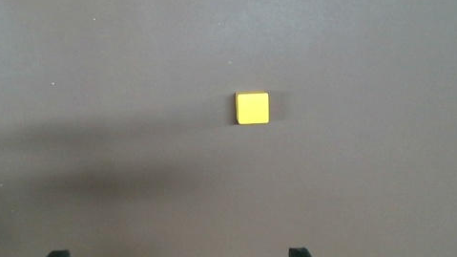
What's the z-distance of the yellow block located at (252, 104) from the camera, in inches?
That's 24.0 inches.

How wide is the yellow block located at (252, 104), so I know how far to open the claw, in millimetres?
Close to 53 millimetres.

